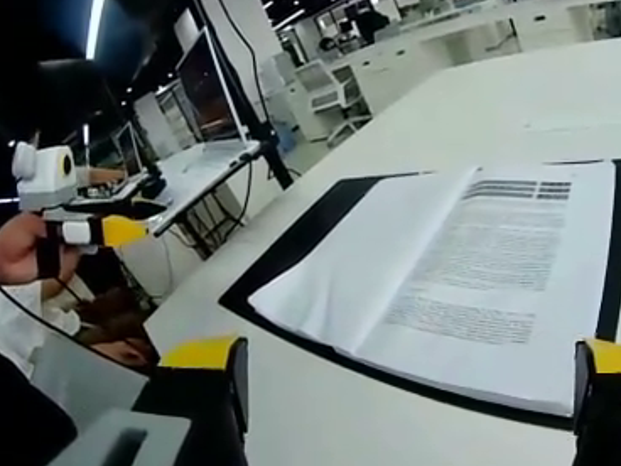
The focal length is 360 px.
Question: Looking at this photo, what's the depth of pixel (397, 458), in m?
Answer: ~0.207 m

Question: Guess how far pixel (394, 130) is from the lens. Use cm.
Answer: ~76.1 cm

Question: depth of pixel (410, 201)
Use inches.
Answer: ~18.1 in

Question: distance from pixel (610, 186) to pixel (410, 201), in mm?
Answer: ~256 mm

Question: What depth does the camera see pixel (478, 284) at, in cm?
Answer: ~27.9 cm

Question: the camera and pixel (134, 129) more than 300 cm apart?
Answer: No

